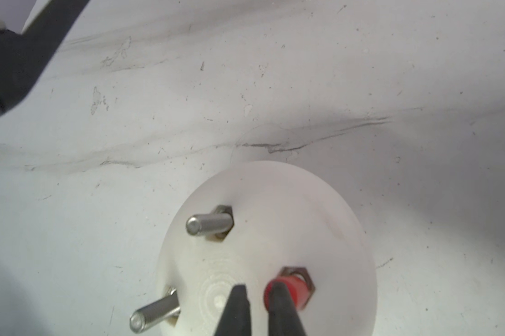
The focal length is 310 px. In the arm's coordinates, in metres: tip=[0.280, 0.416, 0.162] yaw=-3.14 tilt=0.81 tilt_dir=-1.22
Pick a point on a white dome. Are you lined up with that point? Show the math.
White dome: at (295, 218)
Going straight down, the gripper lands at: (321, 257)
Gap right in the picture ~ 0.005 m (measured parallel to the ground, though from here the point appears left of the landing spot)
Gap up in the picture ~ 0.024 m
Picture right, in the arm's axes = (cos(yaw), sin(yaw)) = (cos(-3.14), sin(-3.14)) = (-1.000, -0.002)
Picture up, in the arm's axes = (-sin(yaw), cos(yaw)) = (0.002, -1.000)
Move = gap right * picture right + gap up * picture up = 0.005 * (-1.000, -0.002) + 0.024 * (0.002, -1.000) = (-0.005, -0.024) m
Target = tip + move = (0.280, 0.416) + (-0.005, -0.024) = (0.275, 0.392) m
Distance to move = sqrt((-0.005)**2 + (-0.024)**2) = 0.025 m
Lined up (within 0.02 m)? 0.025 >= 0.02, so no
